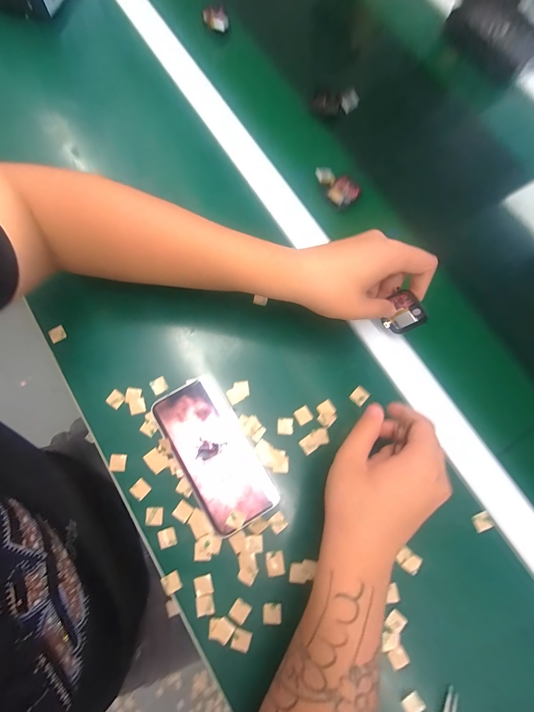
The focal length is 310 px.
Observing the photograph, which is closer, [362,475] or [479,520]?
[362,475]

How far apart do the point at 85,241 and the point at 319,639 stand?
0.358m

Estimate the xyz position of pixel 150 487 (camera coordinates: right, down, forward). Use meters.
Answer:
(-0.116, 0.130, 0.281)

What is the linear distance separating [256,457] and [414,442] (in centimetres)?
14.0

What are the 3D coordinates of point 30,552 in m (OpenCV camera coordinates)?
(-0.176, 0.146, 0.200)

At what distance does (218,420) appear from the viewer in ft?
0.987

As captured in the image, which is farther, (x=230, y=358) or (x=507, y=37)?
(x=507, y=37)

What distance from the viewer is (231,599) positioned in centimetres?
26.4

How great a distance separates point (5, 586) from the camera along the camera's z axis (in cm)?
18.1

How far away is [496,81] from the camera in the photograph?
0.520 meters

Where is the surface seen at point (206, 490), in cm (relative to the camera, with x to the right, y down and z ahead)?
(-6.0, 13.0, 28.1)

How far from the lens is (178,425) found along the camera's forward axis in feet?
0.958

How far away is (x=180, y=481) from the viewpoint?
0.286m

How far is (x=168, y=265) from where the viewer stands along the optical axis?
11.12 inches

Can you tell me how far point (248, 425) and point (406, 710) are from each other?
11.03 inches

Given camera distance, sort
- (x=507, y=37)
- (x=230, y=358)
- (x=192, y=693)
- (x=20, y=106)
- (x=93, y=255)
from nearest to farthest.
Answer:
(x=93, y=255) < (x=230, y=358) < (x=20, y=106) < (x=507, y=37) < (x=192, y=693)

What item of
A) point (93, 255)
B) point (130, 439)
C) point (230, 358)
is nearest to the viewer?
point (93, 255)

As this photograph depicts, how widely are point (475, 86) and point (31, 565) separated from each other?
32.17 inches

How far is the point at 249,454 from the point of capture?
0.301 metres

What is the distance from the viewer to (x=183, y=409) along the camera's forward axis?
0.975 feet

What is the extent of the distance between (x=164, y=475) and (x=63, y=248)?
224mm

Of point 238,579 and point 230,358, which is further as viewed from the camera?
point 230,358

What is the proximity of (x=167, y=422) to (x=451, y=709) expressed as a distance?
34.9 centimetres
